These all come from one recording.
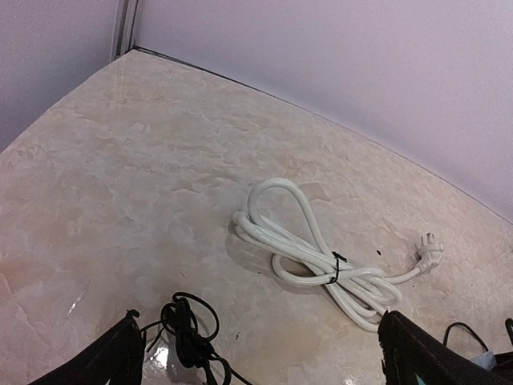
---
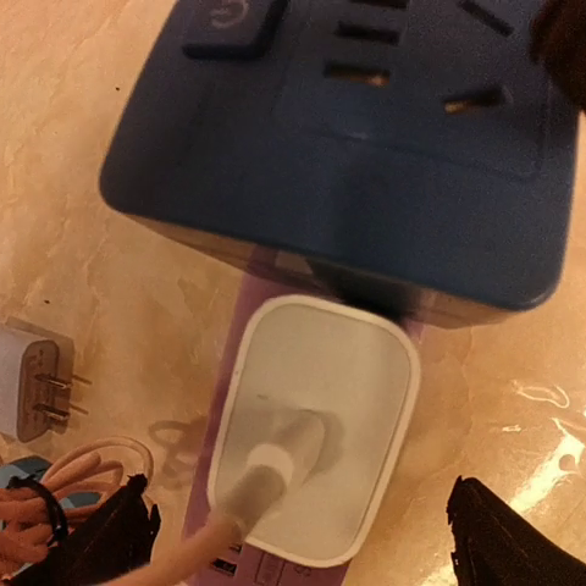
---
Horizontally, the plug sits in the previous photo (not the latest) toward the right.
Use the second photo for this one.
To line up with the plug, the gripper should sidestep left.
